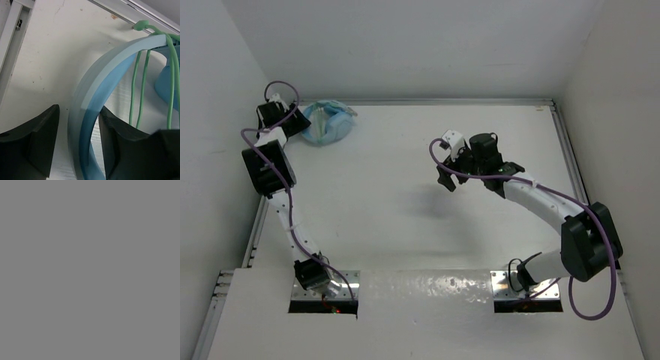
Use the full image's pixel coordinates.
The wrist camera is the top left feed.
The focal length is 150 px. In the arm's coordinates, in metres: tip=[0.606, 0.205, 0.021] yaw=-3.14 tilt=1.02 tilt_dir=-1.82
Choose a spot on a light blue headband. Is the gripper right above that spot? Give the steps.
Light blue headband: pixel (84, 124)
Spot straight below the gripper: (78, 108)
Gap right in the image ~ -0.008 m, ignoring height (the point only appears right of the landing spot because of the viewpoint)
Gap up in the image ~ -0.011 m
Image right, in the arm's axes = (cos(yaw), sin(yaw)) = (cos(-3.14), sin(-3.14)) = (-1.000, -0.002)
Image up, in the arm's axes = (-sin(yaw), cos(yaw)) = (0.002, -1.000)
Move = gap right * image right + gap up * image up = -0.008 * (-1.000, -0.002) + (-0.011) * (0.002, -1.000) = (0.008, 0.011) m
Goal = tip + move = (0.606, 0.205) + (0.008, 0.011) = (0.614, 0.216) m
Length of the move = sqrt(0.008**2 + 0.011**2) = 0.014 m
Lined up (within 0.02 m)? 0.014 < 0.02, so yes
